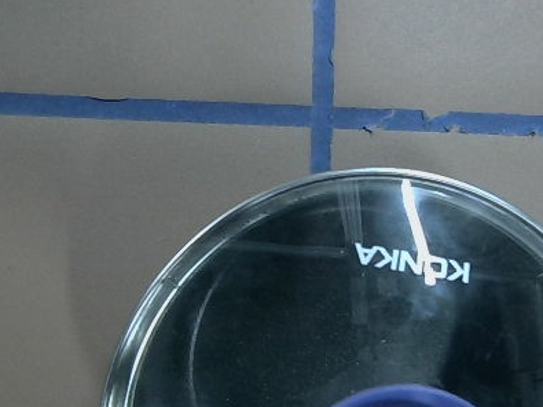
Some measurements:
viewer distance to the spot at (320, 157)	295 millimeters
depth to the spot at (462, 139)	292 millimeters
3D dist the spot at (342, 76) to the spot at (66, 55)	125 millimeters
